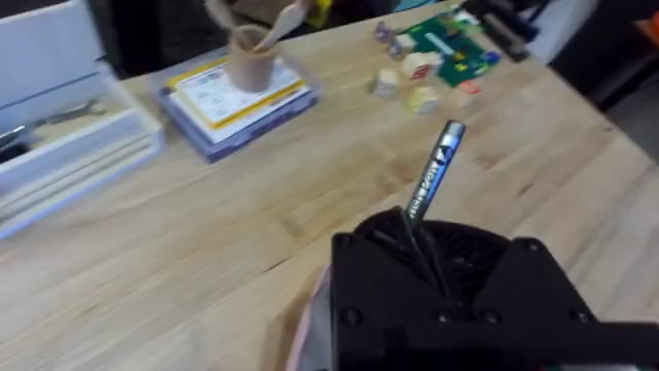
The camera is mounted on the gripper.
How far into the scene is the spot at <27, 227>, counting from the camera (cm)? 36.5
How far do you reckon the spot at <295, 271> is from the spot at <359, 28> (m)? 0.463
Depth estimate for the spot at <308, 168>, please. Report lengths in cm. 48.5
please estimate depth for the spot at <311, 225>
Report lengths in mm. 446
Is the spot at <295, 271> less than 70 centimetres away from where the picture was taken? Yep.
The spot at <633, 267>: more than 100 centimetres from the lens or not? Nope.
